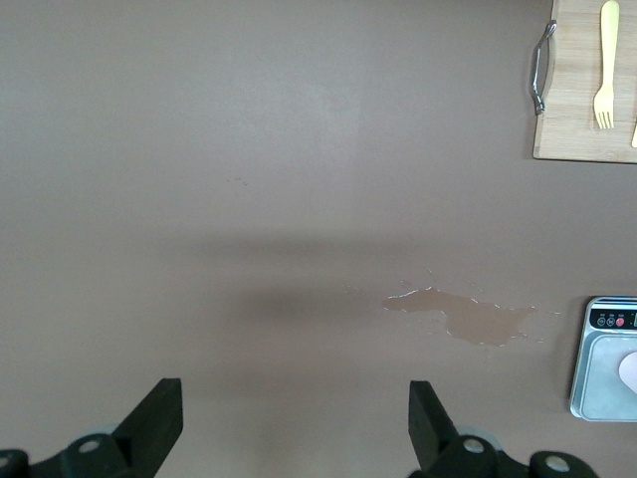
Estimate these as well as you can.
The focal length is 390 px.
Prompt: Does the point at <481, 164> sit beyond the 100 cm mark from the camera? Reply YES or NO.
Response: NO.

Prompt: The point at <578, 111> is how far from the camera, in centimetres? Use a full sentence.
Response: From the viewpoint of this photo, the point at <578, 111> is 52.6 cm away.

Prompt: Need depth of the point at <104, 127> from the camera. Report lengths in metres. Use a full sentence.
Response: The point at <104, 127> appears at a camera distance of 0.521 m.

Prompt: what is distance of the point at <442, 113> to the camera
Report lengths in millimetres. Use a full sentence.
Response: The point at <442, 113> is at a depth of 531 mm.

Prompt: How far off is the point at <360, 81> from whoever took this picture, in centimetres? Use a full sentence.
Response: The estimated depth of the point at <360, 81> from the camera is 51.9 cm.

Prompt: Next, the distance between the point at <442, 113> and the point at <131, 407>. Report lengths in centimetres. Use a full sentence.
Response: The point at <442, 113> and the point at <131, 407> are 64.6 cm apart.

